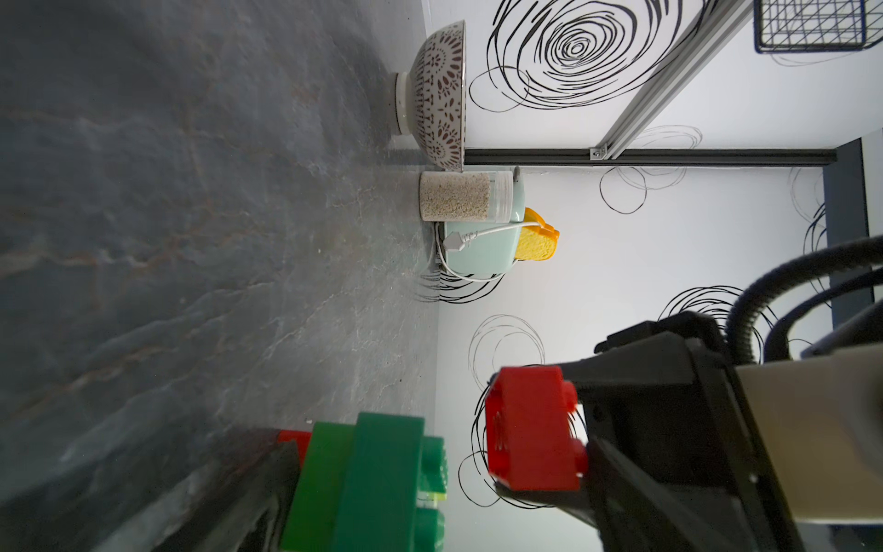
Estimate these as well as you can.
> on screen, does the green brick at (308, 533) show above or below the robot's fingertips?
below
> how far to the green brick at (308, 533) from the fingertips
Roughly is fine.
4 cm
